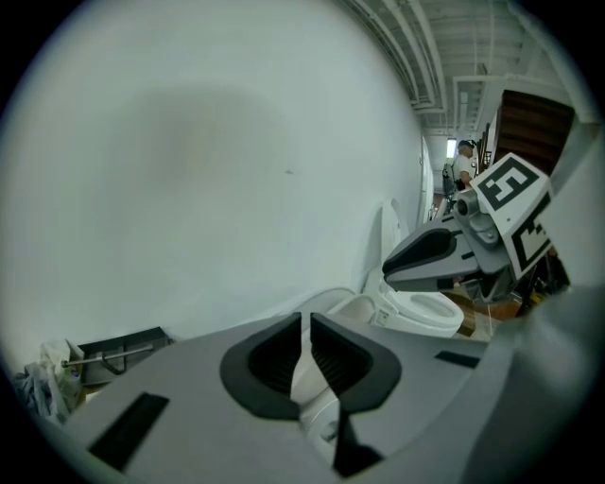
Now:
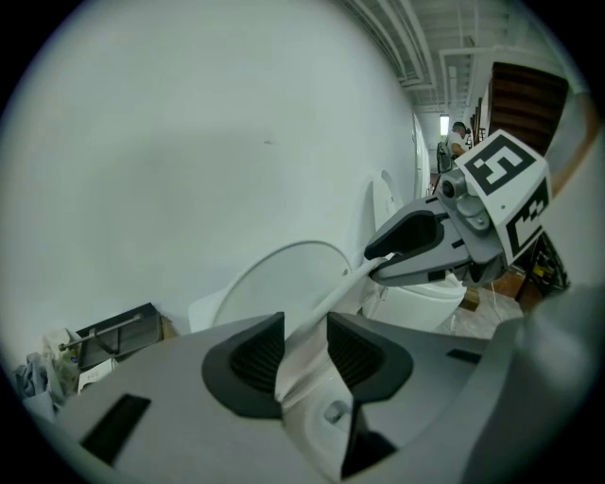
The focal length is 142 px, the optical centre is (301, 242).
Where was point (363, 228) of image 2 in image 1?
[369, 253]
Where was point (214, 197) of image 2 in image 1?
[232, 225]
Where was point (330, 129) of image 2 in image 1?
[347, 157]
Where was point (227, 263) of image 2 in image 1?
[240, 290]
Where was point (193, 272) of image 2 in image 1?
[205, 298]
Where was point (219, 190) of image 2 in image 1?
[238, 219]
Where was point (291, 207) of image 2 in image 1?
[305, 236]
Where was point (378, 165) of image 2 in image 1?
[388, 192]
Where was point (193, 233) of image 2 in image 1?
[208, 261]
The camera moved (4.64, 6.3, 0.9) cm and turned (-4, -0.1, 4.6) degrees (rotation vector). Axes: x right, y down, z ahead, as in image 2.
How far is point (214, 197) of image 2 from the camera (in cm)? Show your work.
Same point in image 1: (232, 225)
Lens distortion: too large to triangulate
Depth ≈ 30.9 cm
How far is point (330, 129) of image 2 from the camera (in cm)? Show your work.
Same point in image 1: (347, 157)
Lens distortion: too large to triangulate
Depth ≈ 50.4 cm
